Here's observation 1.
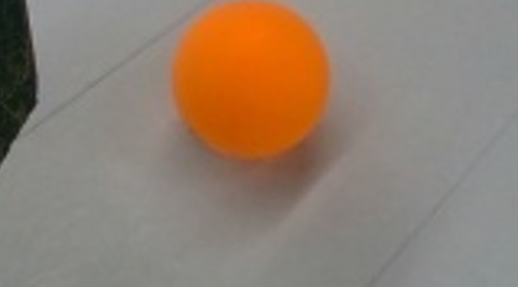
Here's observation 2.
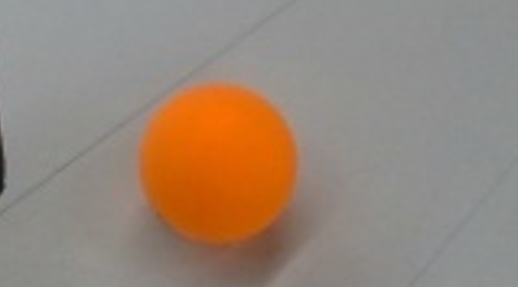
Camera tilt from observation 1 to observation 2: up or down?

up

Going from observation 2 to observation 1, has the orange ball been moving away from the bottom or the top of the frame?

the bottom

